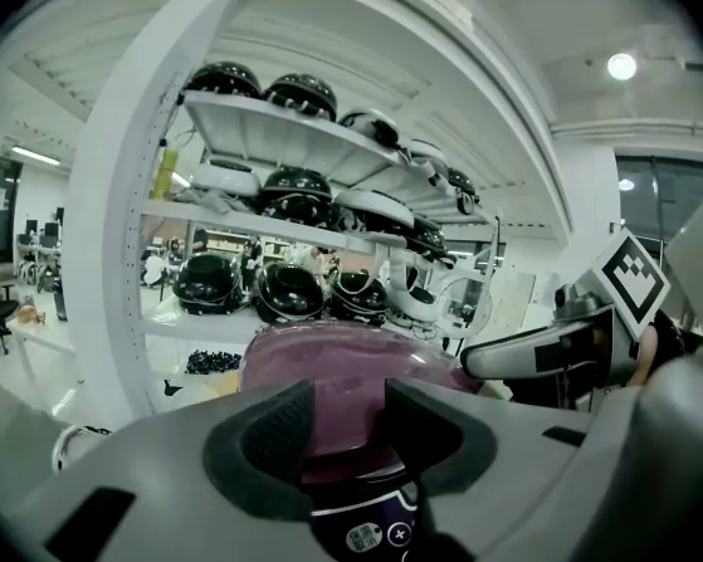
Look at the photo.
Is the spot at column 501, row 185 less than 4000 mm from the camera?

yes

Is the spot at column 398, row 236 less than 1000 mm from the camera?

yes

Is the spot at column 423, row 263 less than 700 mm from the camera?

no

